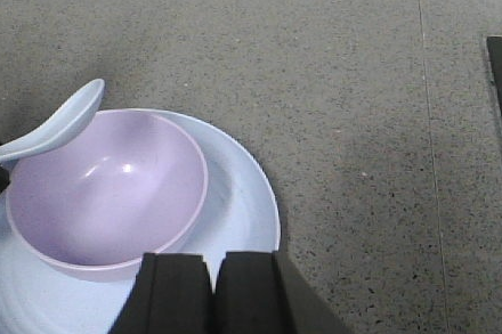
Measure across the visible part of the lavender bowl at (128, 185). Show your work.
Physical size ≈ 13.0 cm
Opposite edges: (30, 247), (196, 143)
Apparent size = sqrt((196 - 30)^2 + (247 - 143)^2) = 196 px
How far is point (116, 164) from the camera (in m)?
0.435
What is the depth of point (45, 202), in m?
0.398
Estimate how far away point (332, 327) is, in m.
0.086
